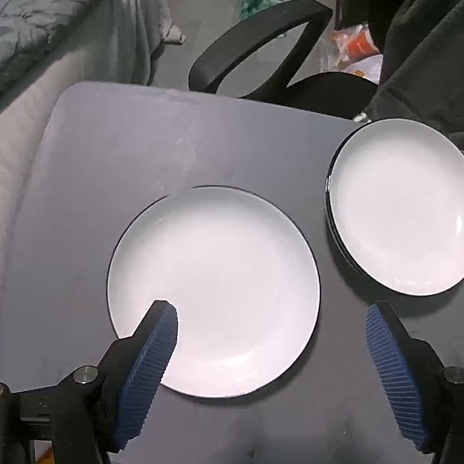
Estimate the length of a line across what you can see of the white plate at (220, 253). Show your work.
Physical size: about 16.9 cm
Opposite edges: (143, 211), (287, 368)
Size in pixels = sqrt((287 - 143)^2 + (368 - 211)^2) = 213 px
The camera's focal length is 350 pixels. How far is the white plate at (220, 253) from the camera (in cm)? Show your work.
Distance = focal length * physical size / size in pixels = 350 * 16.9 / 213 = 27.8 cm
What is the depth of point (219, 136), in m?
0.322
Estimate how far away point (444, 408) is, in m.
0.065
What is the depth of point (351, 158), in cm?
30.2
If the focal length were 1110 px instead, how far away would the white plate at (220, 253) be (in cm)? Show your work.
Distance = focal length * physical size / size in pixels = 1110 * 16.9 / 213 = 88.1 cm
